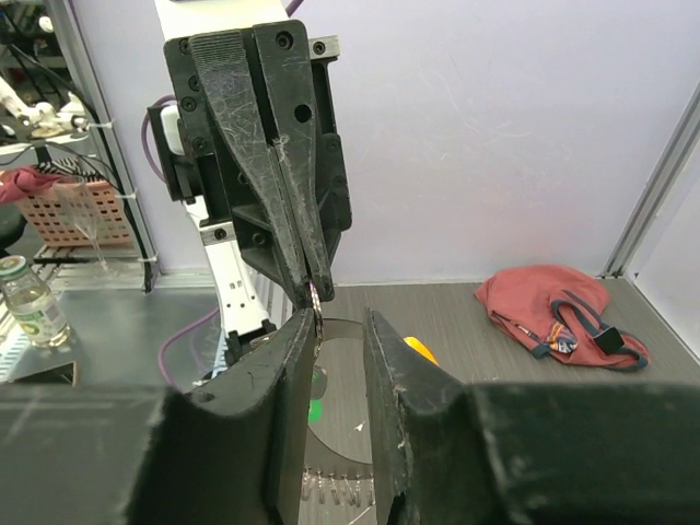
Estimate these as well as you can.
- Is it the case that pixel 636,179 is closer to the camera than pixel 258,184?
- no
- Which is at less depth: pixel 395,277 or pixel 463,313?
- pixel 463,313
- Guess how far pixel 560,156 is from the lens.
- 0.796 m
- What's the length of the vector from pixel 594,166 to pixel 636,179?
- 0.100 m
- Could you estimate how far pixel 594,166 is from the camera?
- 0.810 m
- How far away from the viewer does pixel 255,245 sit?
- 0.208 m
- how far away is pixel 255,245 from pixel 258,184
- 0.047 m
